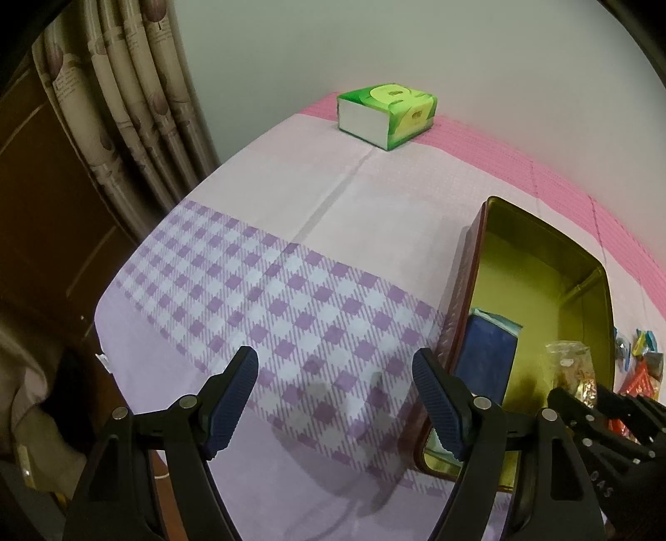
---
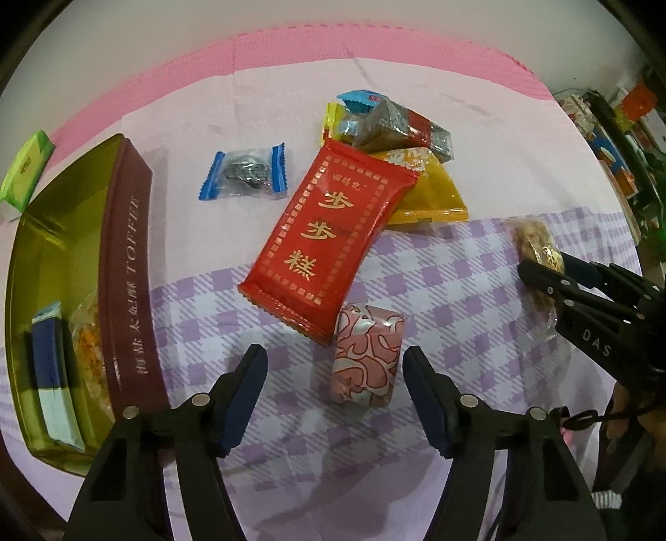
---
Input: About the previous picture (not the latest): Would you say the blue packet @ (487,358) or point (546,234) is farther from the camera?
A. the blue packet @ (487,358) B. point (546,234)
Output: B. point (546,234)
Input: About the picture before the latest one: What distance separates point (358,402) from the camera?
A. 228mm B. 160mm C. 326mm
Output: B. 160mm
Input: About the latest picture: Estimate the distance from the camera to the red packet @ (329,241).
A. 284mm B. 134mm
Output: B. 134mm
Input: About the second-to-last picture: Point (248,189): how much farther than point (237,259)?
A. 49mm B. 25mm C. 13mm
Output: A. 49mm
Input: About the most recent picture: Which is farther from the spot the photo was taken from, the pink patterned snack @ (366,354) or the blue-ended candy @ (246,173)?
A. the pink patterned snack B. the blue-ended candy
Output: B. the blue-ended candy
